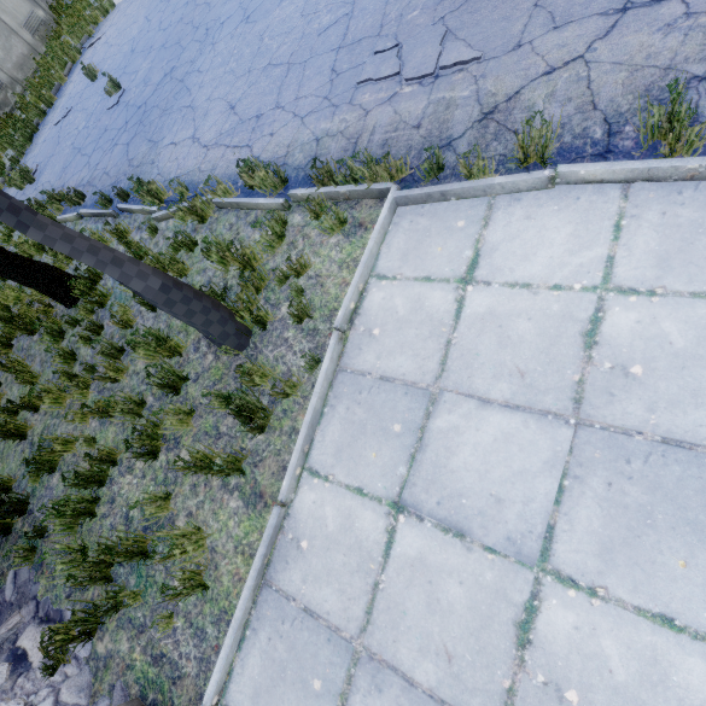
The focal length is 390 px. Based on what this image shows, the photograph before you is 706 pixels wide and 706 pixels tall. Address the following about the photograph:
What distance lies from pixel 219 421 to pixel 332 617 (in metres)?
2.26

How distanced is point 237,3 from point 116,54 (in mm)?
5663

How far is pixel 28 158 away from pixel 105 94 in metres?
4.04

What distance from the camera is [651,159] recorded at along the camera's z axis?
9.72 feet

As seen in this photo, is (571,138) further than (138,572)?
No

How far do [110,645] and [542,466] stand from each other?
455 centimetres

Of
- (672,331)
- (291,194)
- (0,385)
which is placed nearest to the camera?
(672,331)

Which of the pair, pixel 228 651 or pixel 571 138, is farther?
pixel 571 138

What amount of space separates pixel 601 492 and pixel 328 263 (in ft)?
10.5

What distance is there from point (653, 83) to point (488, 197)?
4.85 ft

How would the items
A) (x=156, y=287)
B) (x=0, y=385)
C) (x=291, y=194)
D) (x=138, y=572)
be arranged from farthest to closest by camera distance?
(x=0, y=385) > (x=291, y=194) > (x=138, y=572) > (x=156, y=287)

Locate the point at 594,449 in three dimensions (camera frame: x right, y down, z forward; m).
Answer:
(1.58, 0.64, 2.58)

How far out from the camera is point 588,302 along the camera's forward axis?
293cm

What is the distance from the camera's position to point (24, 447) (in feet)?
19.7

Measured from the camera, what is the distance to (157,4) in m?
11.2

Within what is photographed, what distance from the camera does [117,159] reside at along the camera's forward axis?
8.45 metres

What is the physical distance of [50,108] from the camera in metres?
13.0

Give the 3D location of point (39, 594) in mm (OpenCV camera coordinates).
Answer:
(-3909, 3010, 4586)

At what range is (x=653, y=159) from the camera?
2.95 m

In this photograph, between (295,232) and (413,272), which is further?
(295,232)

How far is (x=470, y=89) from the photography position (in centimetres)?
427

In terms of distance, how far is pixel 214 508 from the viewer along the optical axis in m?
3.82

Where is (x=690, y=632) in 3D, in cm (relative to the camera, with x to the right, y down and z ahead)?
(180, 150, 208)
